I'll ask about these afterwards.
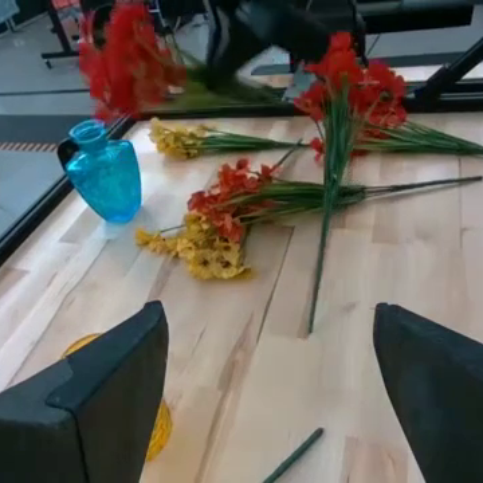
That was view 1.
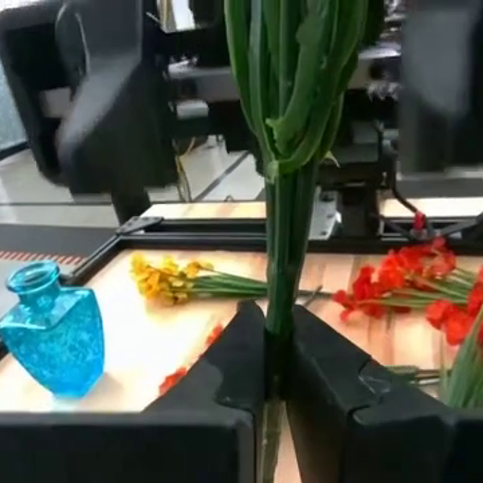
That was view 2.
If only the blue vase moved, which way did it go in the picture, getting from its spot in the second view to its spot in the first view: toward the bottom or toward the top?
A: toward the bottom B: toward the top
B
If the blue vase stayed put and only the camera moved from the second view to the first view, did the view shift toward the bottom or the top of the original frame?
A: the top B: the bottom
B
